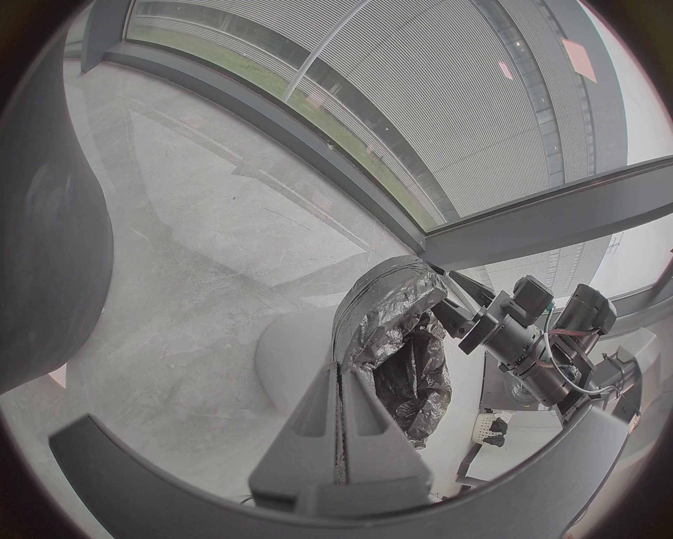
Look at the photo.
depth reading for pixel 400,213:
607 mm.
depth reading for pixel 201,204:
280 mm.
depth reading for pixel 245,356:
285 mm.
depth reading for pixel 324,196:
479 mm.
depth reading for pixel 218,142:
311 mm.
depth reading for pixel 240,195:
334 mm.
